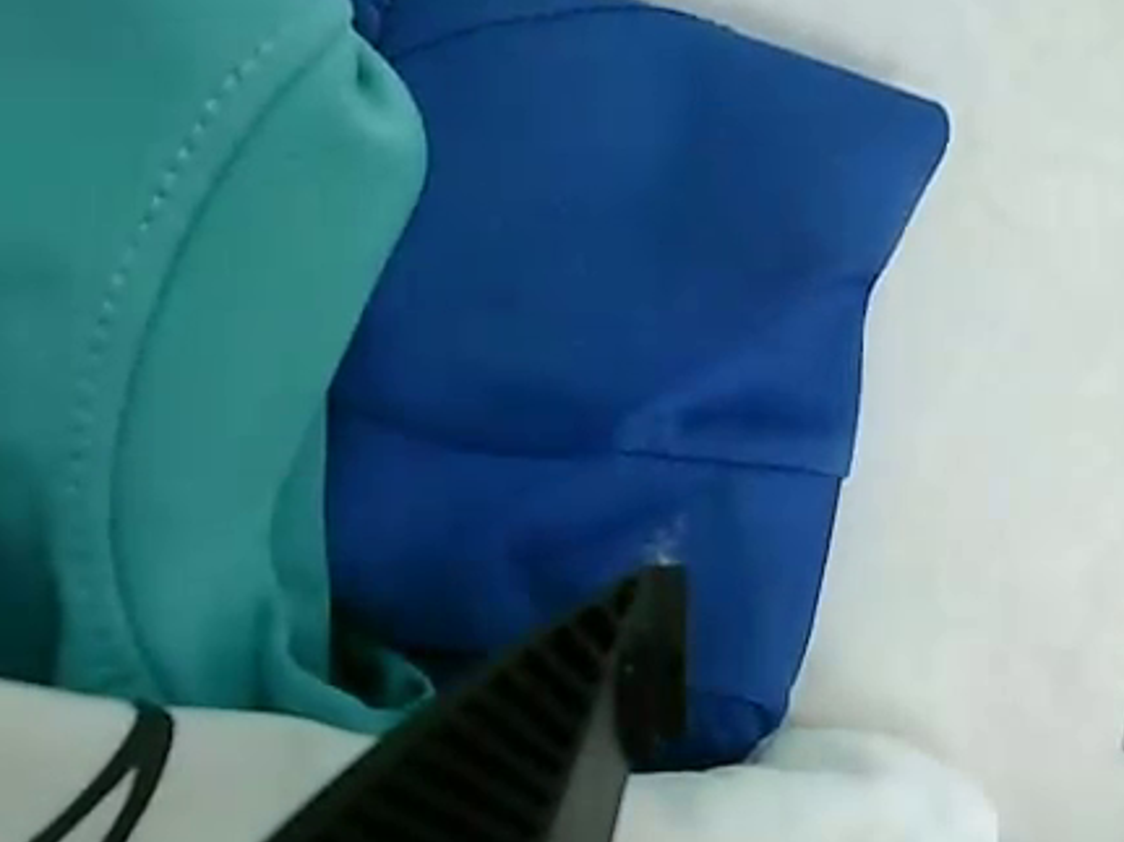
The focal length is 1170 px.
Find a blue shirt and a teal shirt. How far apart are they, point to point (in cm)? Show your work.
Blue shirt: at (611, 332), depth ≈ 15.9 cm
Teal shirt: at (116, 202), depth ≈ 12.6 cm
Gap in the image plane ≈ 5.0 cm
Depth gap = 15.9 - 12.6 = 3.3 cm
Straight-line distance = sqrt(gap in the image plane^2 + depth gap^2) = sqrt(5.0^2 + 3.3^2) = 6.0 cm
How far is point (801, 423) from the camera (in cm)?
18.1
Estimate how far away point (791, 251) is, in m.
0.167
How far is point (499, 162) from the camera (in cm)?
15.1
